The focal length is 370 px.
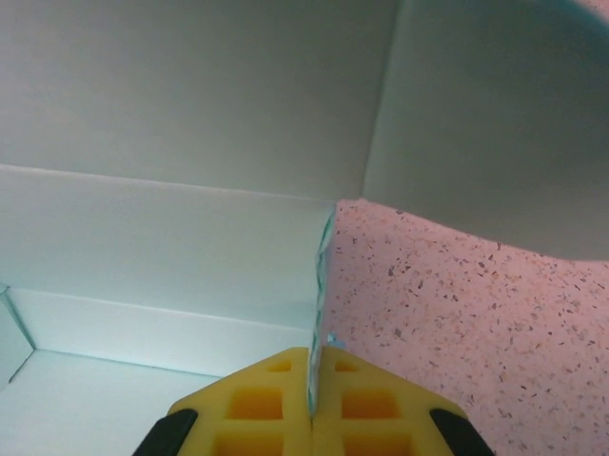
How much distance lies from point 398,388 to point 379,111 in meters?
0.051

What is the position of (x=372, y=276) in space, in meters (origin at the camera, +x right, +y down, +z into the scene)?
(0.035, 0.023, 0.193)

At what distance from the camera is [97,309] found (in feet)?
0.500

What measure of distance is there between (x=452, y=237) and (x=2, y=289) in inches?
8.34

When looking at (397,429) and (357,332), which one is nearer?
(397,429)

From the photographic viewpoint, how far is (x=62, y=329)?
16.7 centimetres

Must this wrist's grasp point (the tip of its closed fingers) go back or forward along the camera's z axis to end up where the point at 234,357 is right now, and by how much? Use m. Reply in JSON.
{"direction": "forward", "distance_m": 0.068}

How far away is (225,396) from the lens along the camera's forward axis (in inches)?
2.70

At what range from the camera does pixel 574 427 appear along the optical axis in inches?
6.29

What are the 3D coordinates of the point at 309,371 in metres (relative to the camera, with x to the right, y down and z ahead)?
(0.001, 0.029, 0.076)

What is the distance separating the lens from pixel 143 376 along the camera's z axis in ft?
0.569

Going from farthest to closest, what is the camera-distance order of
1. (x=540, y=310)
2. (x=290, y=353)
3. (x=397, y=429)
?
(x=540, y=310), (x=290, y=353), (x=397, y=429)

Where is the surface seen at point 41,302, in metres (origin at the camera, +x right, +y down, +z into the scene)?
(-0.112, 0.030, 0.156)

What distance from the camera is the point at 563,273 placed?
0.191m

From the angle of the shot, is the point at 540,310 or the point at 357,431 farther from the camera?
the point at 540,310

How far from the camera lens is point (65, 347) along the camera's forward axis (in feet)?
0.579

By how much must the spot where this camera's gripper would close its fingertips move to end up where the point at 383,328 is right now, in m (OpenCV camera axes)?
(0.037, 0.012, 0.088)

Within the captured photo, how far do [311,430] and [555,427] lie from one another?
157mm

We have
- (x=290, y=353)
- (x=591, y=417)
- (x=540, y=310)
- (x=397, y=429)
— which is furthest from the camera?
(x=540, y=310)

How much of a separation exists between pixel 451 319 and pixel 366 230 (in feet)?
0.205

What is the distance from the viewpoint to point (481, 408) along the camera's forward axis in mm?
164

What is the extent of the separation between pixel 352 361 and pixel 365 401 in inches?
0.47

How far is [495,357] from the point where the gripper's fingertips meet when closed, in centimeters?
12.1

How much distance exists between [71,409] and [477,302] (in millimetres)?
196

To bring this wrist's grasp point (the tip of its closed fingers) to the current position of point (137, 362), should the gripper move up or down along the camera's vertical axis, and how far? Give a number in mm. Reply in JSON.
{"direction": "down", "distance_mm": 28}

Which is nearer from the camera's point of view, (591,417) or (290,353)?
(290,353)

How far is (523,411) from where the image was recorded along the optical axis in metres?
0.163
